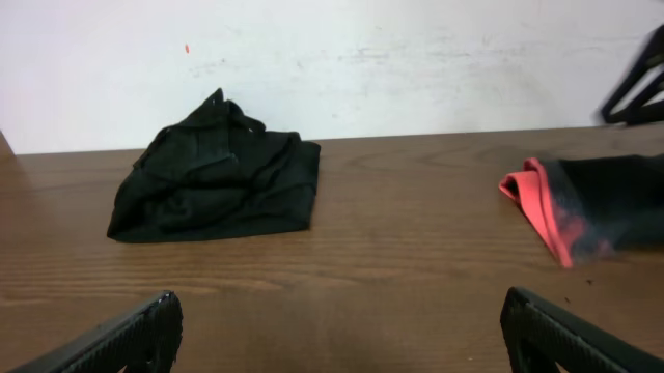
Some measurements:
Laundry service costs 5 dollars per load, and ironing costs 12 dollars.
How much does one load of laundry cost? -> One load of laundry costs 5 dollars.
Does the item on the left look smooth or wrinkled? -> Wrinkled
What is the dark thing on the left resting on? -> On a brown wooden surface
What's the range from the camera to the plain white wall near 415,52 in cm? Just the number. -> 55.6
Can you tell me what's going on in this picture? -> Two dark pieces of fabric, one with a reddish-pink part, lie on a brown wooden surface in front of a white wall, with black gripper tips at the bottom edge.
